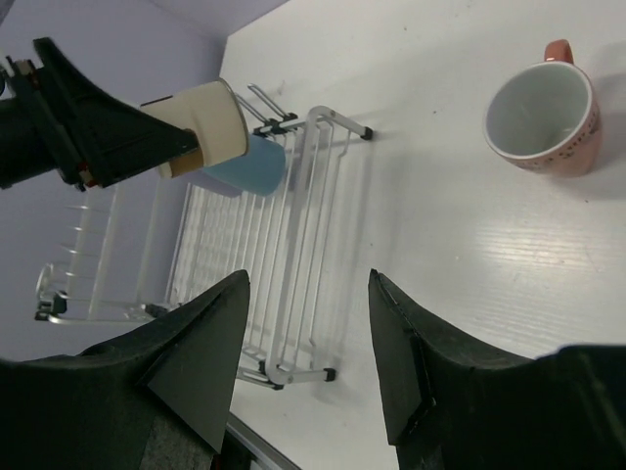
Relative to the salmon-pink mug at 542,124, the light blue cup at 255,171 in camera depth is farther.
With respect to the light blue cup at 255,171, the fingertips show up on the right side of the frame.
To avoid the salmon-pink mug at 542,124, the gripper should sidestep left.
